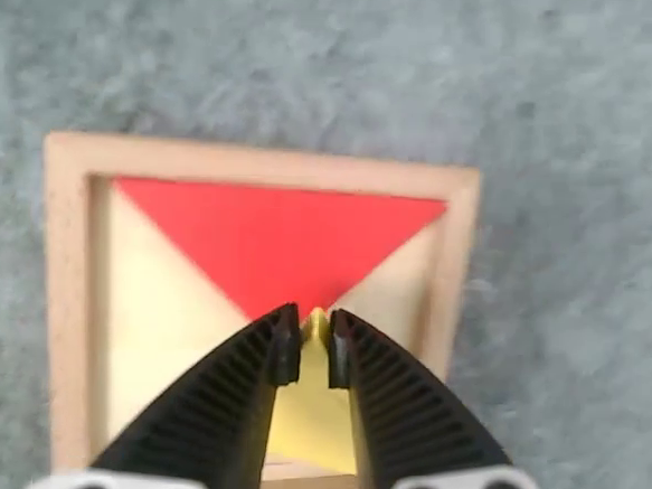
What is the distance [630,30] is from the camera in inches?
6.38

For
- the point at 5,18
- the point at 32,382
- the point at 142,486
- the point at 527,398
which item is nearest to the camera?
the point at 142,486

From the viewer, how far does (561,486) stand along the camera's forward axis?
0.202 meters

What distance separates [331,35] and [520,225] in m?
0.088

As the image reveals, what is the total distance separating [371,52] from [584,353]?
136mm

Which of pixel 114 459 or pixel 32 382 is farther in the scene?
pixel 32 382

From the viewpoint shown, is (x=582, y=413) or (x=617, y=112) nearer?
(x=617, y=112)

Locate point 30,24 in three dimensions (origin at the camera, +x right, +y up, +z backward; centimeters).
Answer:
(-7.5, 5.6, -13.1)

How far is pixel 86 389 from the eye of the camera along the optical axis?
0.494 feet

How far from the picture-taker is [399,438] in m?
0.086

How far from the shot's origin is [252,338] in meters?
0.114

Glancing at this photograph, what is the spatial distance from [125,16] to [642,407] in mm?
231

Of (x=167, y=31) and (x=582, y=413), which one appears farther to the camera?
(x=582, y=413)

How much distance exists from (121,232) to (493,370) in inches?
5.32

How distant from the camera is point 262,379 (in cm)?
10.2

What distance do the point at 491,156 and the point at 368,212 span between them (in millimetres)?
47

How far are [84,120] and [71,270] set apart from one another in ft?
0.133

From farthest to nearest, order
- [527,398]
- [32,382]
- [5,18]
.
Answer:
[527,398] > [32,382] > [5,18]

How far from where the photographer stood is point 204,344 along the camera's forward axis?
15.8 cm

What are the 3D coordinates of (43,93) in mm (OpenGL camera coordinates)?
(-74, 40, -136)

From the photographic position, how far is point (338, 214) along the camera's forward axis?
0.493 ft

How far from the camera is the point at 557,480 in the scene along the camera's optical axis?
20.1 cm

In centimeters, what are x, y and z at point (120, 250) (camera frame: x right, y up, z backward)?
(-5.9, -0.2, -14.7)
